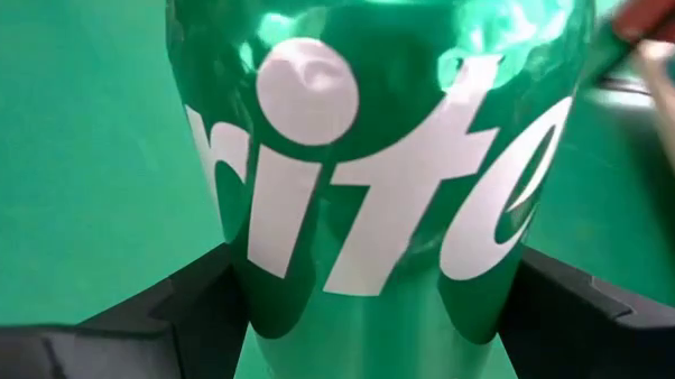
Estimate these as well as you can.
**Question:** Say the depth of the point at x=77, y=212. A rough figure will do.
**Answer:** About 8 inches.

**Question:** Looking from the camera, how much further away is the point at x=116, y=231 than the point at x=294, y=236? A rough figure will do.
**Answer:** About 6 inches.

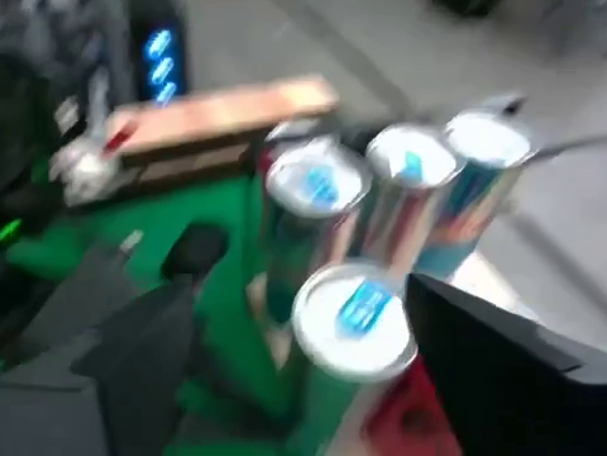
**Question:** Say the depth of the point at x=232, y=190. A rough figure will do.
**Answer:** About 18 inches.

**Question:** Looking from the camera, how much further away is the point at x=268, y=42 than the point at x=263, y=394? A rough figure will do.
**Answer:** About 85 inches.

